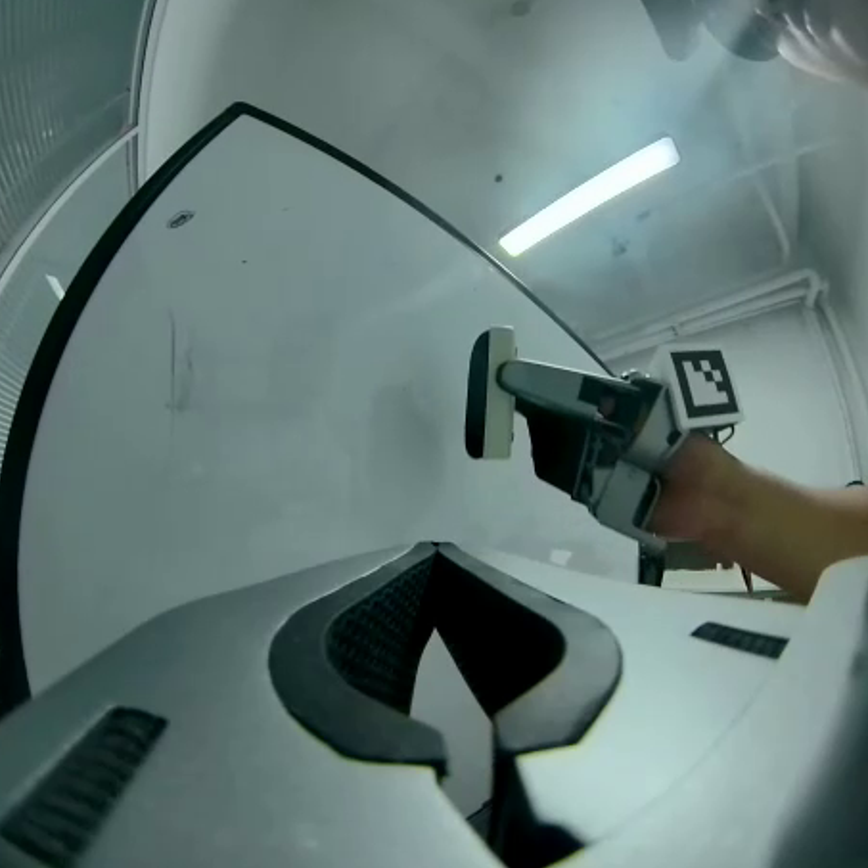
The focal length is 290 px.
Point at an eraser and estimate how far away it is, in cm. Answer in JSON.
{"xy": [489, 395], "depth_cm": 22.5}
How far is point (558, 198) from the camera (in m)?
1.367
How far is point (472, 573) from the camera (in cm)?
8.5
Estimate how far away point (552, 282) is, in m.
2.179
